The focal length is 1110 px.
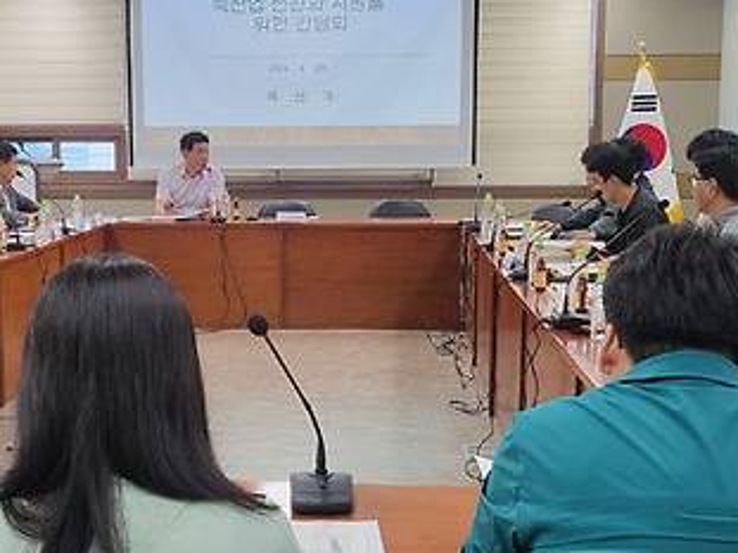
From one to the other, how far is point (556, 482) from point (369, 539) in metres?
0.60

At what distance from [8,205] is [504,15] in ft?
14.2

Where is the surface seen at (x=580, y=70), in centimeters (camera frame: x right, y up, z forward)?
(169, 166, 930)

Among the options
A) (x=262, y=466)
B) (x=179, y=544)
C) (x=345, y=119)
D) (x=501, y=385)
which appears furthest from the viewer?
(x=345, y=119)

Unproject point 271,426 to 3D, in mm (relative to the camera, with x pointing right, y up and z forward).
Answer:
(-448, -686, 5063)

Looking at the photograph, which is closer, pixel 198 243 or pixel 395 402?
pixel 395 402

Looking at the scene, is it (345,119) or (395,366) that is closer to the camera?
(395,366)

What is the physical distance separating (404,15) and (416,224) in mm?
2362

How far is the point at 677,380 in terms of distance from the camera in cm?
132

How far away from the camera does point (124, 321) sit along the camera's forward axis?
1196mm

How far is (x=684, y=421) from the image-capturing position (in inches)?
49.4

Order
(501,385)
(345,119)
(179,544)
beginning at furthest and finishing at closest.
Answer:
1. (345,119)
2. (501,385)
3. (179,544)

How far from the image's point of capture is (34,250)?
597cm

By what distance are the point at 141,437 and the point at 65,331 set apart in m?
0.15

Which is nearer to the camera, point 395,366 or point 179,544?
point 179,544

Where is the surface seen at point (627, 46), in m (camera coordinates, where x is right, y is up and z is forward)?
(2.06, 1.85, 9.31)

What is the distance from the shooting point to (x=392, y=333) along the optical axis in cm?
742

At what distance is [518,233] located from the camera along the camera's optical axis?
6.41 meters

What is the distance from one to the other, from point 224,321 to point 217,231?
2.04ft

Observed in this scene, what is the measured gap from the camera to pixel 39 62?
30.3ft

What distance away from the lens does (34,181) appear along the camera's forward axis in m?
8.22

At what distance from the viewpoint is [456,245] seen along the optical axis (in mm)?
7388

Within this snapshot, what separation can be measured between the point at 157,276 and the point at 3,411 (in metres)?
4.52
